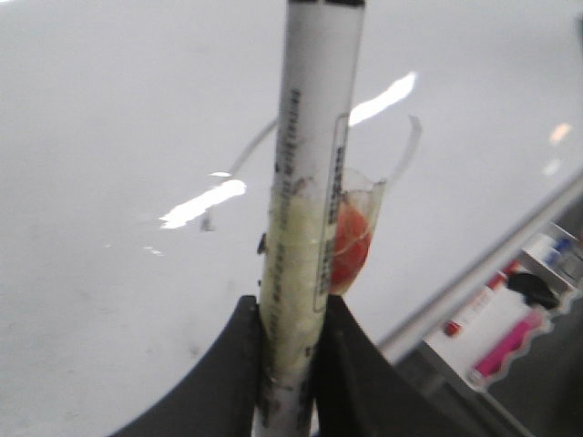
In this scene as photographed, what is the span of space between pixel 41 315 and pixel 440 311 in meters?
0.268

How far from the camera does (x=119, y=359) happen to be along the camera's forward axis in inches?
9.41

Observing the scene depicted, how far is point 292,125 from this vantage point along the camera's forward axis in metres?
0.075

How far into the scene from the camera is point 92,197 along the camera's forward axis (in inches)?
9.23

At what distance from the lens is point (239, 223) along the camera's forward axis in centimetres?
27.4

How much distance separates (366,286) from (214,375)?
0.833 feet

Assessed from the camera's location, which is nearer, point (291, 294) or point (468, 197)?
point (291, 294)

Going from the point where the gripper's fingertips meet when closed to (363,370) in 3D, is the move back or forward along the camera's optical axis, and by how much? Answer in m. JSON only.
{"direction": "back", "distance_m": 0.037}

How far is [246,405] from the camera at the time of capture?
68mm

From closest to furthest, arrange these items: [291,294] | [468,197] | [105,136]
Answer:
1. [291,294]
2. [105,136]
3. [468,197]

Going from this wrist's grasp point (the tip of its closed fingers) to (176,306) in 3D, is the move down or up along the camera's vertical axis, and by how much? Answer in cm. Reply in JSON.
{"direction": "down", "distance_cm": 2.7}

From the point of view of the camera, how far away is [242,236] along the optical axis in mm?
275

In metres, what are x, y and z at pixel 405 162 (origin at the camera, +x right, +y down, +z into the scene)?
(0.087, -0.029, 0.342)

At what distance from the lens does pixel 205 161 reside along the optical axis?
265 mm

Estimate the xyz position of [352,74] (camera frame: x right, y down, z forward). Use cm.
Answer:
(1.0, -2.1, 7.4)

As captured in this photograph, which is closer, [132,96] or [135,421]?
[135,421]

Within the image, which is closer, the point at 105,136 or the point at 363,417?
the point at 363,417

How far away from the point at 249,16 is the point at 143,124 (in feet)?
0.322

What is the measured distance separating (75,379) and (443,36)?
1.159 ft

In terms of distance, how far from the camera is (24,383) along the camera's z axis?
21.8 cm

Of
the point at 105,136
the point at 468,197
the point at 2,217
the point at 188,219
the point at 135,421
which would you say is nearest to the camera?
the point at 135,421

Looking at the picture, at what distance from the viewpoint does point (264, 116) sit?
28.5cm

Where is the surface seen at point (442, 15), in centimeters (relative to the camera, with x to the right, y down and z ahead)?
(12.3, -15.2, 37.2)

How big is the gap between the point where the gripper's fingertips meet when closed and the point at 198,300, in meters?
0.156

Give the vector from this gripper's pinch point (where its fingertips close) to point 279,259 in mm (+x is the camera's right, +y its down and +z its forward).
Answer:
(-2, -22, -34)

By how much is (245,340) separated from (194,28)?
0.224 meters

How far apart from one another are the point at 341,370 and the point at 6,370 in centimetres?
20.3
